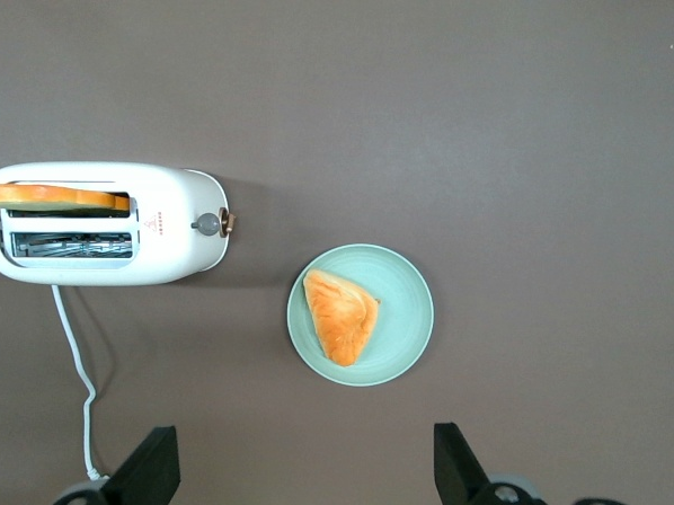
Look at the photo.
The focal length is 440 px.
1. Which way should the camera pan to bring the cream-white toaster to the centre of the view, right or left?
Left.
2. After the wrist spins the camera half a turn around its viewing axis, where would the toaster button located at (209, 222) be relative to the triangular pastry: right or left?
Right.
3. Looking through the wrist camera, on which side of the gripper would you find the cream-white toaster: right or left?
Left.
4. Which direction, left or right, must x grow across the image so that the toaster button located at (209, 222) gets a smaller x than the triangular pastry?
Right.
